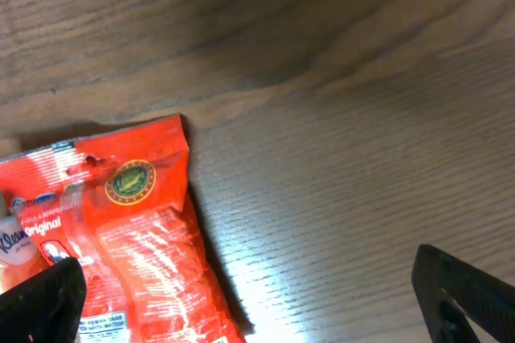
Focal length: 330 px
If the red bag at (93, 189) were pushed a little toward the left edge of the frame, would it get farther from the centre?
Answer: yes
For the longest reach from an image edge to the red bag at (93, 189), should the arm enter from the right or left edge?
Answer: right
